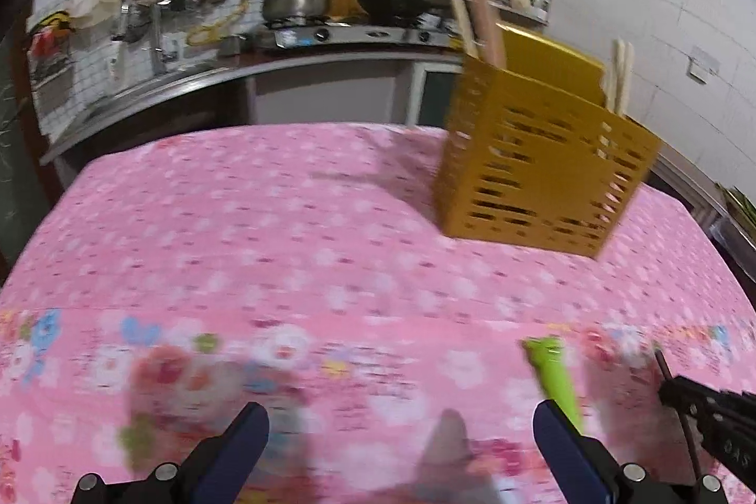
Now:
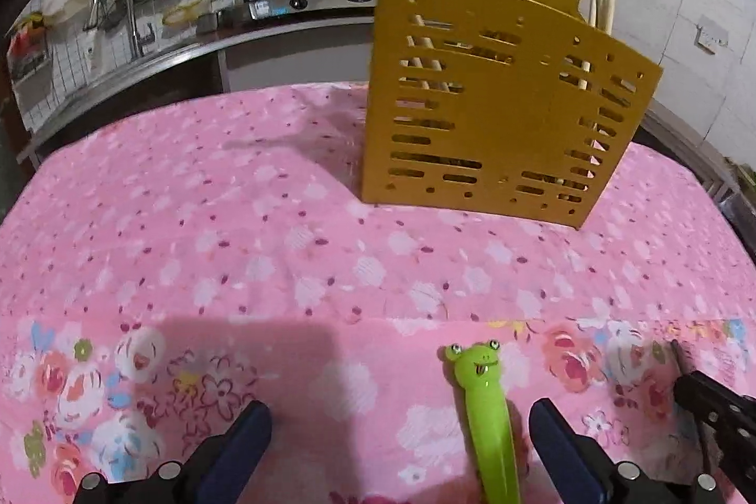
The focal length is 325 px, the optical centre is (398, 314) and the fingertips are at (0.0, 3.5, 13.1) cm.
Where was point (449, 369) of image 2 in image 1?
[528, 353]
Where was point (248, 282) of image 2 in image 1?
[377, 292]
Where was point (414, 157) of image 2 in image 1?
[488, 205]
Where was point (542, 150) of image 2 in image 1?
[575, 202]
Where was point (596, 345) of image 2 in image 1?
[615, 340]
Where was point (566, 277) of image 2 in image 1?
[591, 294]
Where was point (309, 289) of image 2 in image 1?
[428, 299]
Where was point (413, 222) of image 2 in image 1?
[485, 253]
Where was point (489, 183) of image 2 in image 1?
[536, 225]
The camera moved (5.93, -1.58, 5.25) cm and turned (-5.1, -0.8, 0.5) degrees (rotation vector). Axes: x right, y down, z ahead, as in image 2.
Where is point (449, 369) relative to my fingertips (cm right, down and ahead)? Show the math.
In image 1: (528, 353)
Lens distortion: too large to triangulate
Depth by eye ≈ 13.0 cm
Right of the camera = (x - centre x) × depth / focal length = (449 - 398) × 13.0 / 325 = 2.0 cm
Down from the camera = (y - centre y) × depth / focal length = (369 - 314) × 13.0 / 325 = 2.2 cm
From the fingertips = (right, down, depth) - fingertips = (2.0, 2.2, 13.0) - (0.0, 3.5, 13.1) = (2.0, -1.3, -0.1) cm
Would the fingertips close on that exact spot? maybe
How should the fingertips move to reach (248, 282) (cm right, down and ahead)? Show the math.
In image 1: (377, 292)
Lens distortion: too large to triangulate
Depth by eye ≈ 13.9 cm
Right of the camera ≈ -7.0 cm
Down from the camera ≈ -1.5 cm
From the fingertips = (right, down, depth) - fingertips = (-7.0, -1.5, 13.9) - (0.0, 3.5, 13.1) = (-7.0, -5.0, 0.8) cm
Would the fingertips close on that exact spot? no
